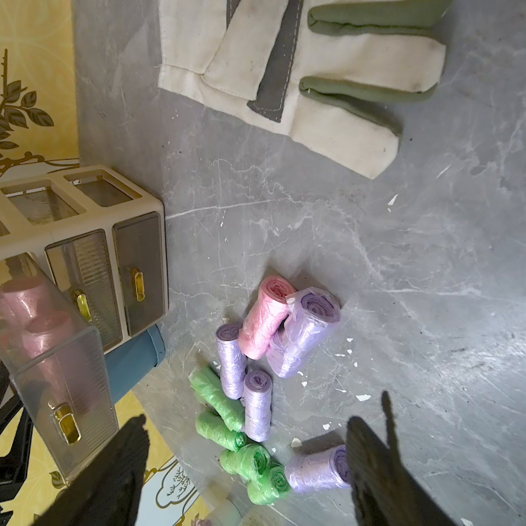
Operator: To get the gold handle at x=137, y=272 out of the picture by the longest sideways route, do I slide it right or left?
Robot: Right.
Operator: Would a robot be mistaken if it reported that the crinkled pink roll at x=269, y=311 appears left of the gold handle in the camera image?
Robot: Yes.
